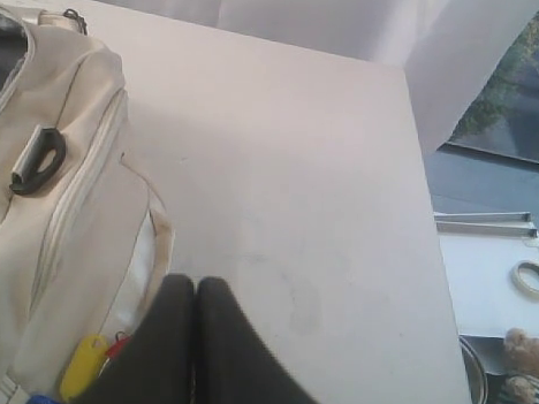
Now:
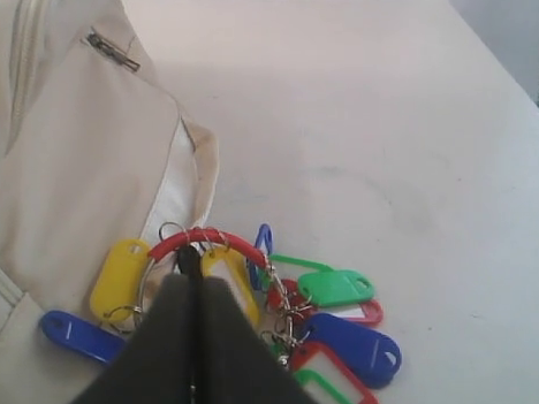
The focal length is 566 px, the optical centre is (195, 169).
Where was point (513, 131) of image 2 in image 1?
[406, 241]
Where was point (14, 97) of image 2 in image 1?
[32, 300]
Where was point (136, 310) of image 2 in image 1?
hidden
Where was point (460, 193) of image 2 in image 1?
[347, 299]
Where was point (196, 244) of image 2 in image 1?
hidden
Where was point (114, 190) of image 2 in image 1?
[88, 289]
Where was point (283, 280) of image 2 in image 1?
hidden
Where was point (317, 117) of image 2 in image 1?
[261, 199]
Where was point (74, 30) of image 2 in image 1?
[78, 234]
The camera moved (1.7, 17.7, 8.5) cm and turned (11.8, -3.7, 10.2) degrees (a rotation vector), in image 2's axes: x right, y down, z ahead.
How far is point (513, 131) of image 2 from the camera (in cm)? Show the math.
Match in image 1: (406, 241)
Lens distortion: small
With the camera's turn undone = (406, 241) rotated by (-11.8, 3.7, -10.2) degrees = (480, 322)
Shift in y = 322 − 131 = 191 px
Pixels from centre = 322 − 169 = 153 px
Depth = (focal length × move down − pixels from centre × move ahead) / shift = (566 × 17.7 − 153 × 8.5) / 191 = (10018.2 − 1300.5) / 191 = 8717.7 / 191 = 45.6 cm
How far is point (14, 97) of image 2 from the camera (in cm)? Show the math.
Match in image 1: (32, 300)
Lens distortion: small
With the camera's turn undone = (32, 300) rotated by (-11.8, 3.7, -10.2) degrees = (98, 453)
Shift in y = 453 − 97 = 356 px
Pixels from centre = 453 − 169 = 284 px
Depth = (focal length × move down − pixels from centre × move ahead) / shift = (566 × 17.7 − 284 × 8.5) / 356 = (10018.2 − 2414) / 356 = 7604.2 / 356 = 21.4 cm
